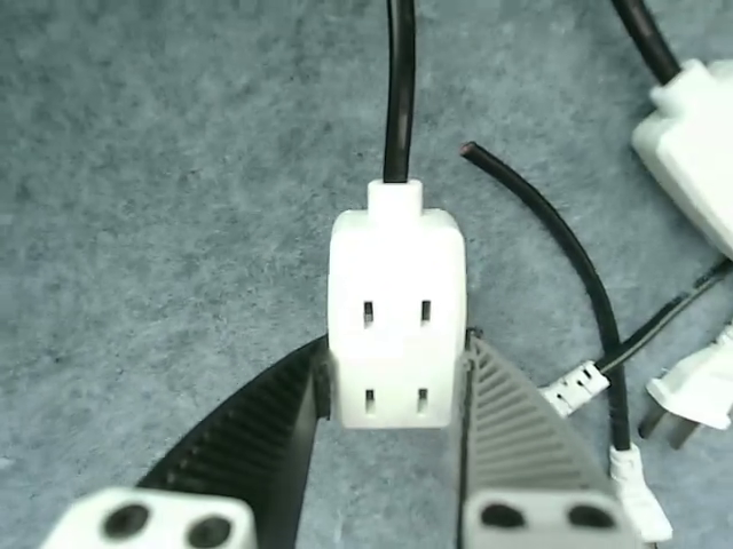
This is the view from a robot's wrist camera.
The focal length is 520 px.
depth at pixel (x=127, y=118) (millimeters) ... 138
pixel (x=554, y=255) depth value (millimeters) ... 150
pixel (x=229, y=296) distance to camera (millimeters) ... 161
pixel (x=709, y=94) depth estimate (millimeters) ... 114
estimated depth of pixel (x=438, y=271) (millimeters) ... 110
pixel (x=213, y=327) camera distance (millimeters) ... 166
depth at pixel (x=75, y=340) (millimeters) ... 171
